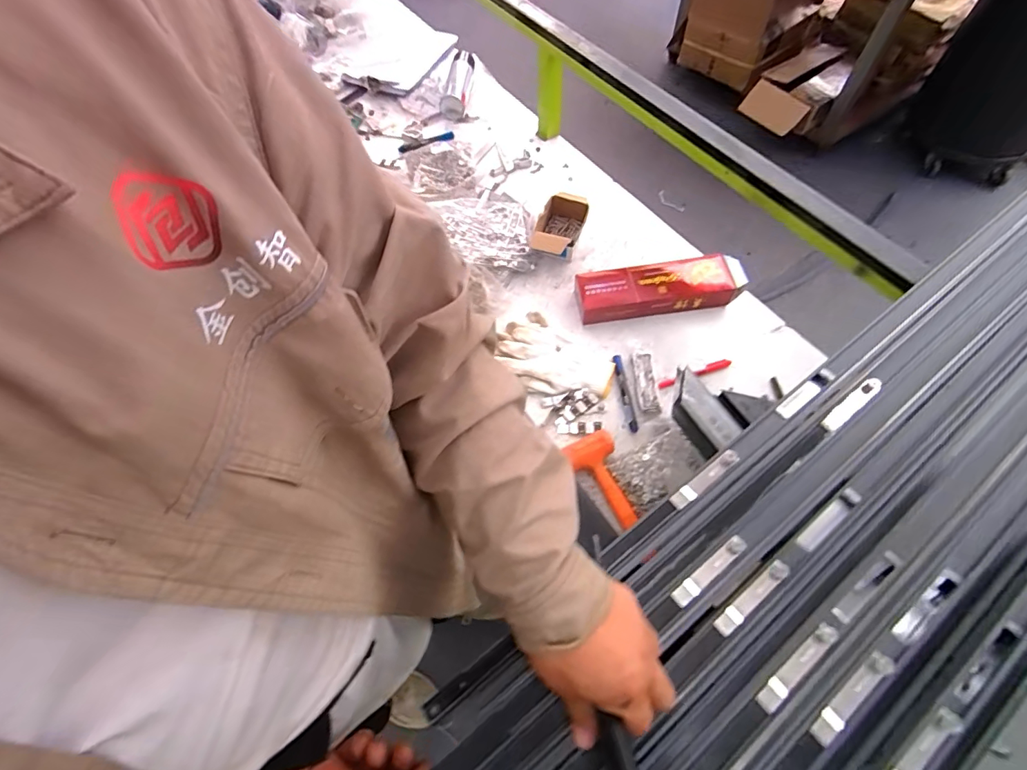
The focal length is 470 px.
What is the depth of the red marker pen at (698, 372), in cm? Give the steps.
Edges: (657, 385), (731, 361)
True span across the view ~ 13.7 cm
Apparent span = sqrt((731 - 657)**2 + (385 - 361)**2) = 78 px
Distance = focal length * true span / apparent span = 470 * 13.7 / 78 = 82.6 cm
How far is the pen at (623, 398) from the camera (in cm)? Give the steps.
Edges: (615, 355), (634, 433)
True span across the view ~ 14.0 cm
Apparent span = sqrt((634 - 615)**2 + (433 - 355)**2) = 80 px
Distance = focal length * true span / apparent span = 470 * 14.0 / 80 = 82.2 cm
